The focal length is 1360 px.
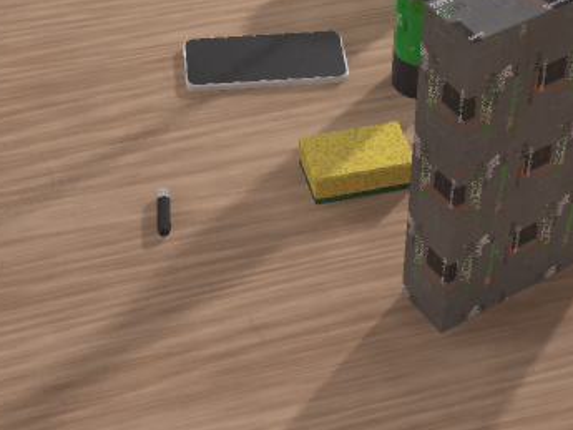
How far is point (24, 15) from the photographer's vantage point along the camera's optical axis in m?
1.401

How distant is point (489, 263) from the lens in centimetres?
106.5

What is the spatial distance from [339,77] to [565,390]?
0.416 meters

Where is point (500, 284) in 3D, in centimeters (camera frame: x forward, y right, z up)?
(109.6, 17.4, -5.7)

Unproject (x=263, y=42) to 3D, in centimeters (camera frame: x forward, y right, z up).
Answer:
(135.4, -2.3, 17.1)

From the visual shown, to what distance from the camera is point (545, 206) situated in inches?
41.80

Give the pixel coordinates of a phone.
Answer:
(264, 60)

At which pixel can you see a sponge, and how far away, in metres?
(356,161), 1.194 metres

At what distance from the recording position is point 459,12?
35.85 inches

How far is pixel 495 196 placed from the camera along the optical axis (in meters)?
1.013

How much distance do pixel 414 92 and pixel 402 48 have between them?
0.047 metres

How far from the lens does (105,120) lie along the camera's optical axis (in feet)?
4.211

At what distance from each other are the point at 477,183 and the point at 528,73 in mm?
93

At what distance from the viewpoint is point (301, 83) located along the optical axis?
131.6cm

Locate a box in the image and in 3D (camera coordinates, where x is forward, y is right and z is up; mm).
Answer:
[528, 120], at (976, 175, 68)

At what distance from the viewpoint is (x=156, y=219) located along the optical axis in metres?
1.177
